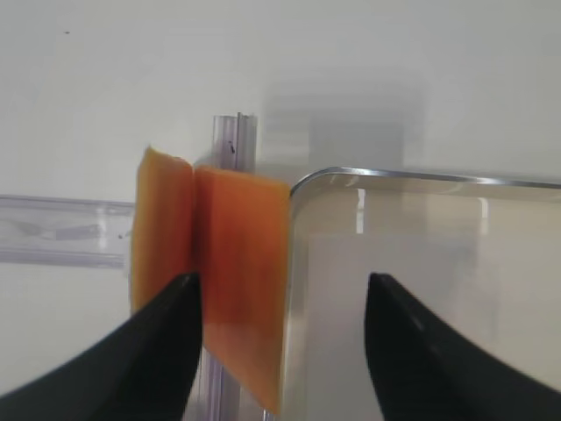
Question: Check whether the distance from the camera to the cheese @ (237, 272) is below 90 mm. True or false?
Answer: False

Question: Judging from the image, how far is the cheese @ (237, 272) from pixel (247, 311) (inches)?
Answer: 0.6 in

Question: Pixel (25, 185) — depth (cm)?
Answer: 22.8 cm

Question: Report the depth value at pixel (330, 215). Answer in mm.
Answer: 236 mm

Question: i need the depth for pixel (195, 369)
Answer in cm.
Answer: 11.1 cm

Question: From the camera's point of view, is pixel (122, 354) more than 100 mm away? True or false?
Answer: False

